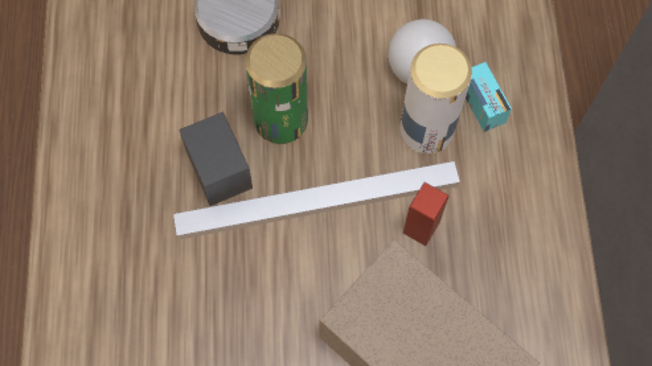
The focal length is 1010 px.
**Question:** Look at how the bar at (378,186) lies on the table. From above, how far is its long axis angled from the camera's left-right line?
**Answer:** 11 deg

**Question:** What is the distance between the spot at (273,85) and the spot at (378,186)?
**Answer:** 6 inches

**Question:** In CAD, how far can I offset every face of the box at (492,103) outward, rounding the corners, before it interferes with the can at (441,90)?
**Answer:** 1 inch

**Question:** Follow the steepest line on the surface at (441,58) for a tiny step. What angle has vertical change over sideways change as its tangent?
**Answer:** 0 deg

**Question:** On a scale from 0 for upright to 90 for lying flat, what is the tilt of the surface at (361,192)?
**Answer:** 89 deg

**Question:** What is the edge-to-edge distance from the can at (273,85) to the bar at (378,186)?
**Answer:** 2 inches

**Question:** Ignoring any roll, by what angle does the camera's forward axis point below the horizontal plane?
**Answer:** 69 deg

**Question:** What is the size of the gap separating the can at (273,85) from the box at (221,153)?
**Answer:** 1 inch

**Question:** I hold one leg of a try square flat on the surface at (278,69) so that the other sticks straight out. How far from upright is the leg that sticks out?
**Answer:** 0 deg

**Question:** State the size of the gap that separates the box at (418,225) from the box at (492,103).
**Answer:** 4 inches

